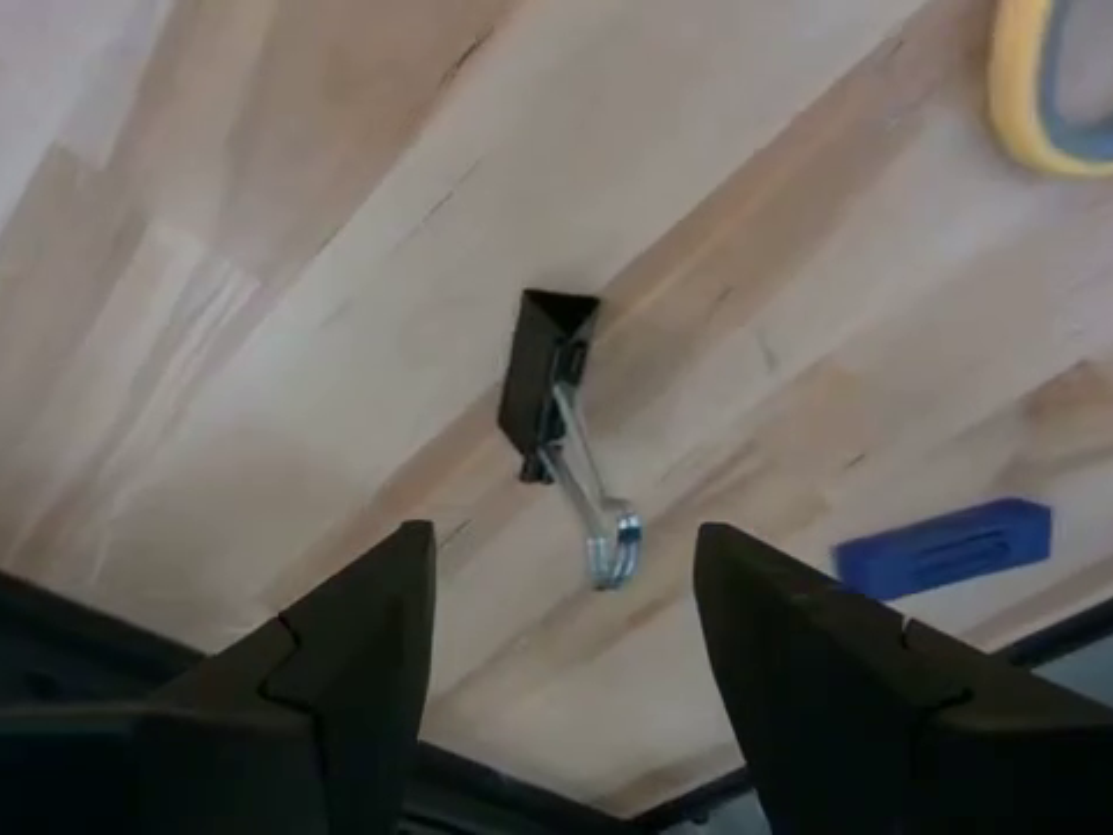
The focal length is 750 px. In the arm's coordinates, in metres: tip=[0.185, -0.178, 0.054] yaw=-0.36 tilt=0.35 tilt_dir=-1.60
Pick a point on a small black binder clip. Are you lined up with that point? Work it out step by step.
Small black binder clip: pixel (550, 407)
Spot straight below the gripper: (525, 374)
Offset right in the image ≈ 0.004 m
Offset up in the image ≈ -0.005 m
Image right, in the arm's axes = (cos(yaw), sin(yaw)) = (cos(-0.36), sin(-0.36)) = (0.936, -0.352)
Image up, in the arm's axes = (-sin(yaw), cos(yaw)) = (0.352, 0.936)
Move = offset right · image right + offset up · image up = 0.004 · (0.936, -0.352) + (-0.005) · (0.352, 0.936) = (0.002, -0.006) m
New position = tip + move = (0.185, -0.178) + (0.002, -0.006) = (0.187, -0.184) m
Length of the move = √(0.002² + (-0.006)²) = 0.006 m
Lined up (within 0.02 m)? 0.006 < 0.02, so yes
